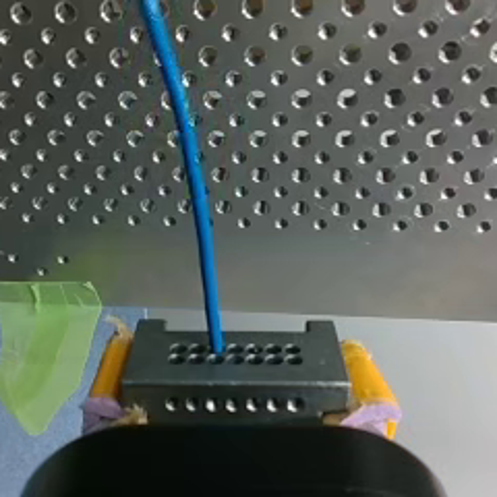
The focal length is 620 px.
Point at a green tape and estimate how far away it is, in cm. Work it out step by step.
Location: (46, 313)
Endpoints: (26, 429), (45, 283)
Apparent size = sqrt((45 - 26)**2 + (429 - 283)**2) = 147 px
Real size ~ 8.7 cm
Depth = focal length * real size / apparent size = 620 * 8.7 / 147 = 36.7 cm
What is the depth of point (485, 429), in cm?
47.5
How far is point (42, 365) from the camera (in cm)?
38.6
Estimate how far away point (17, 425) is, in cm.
52.4
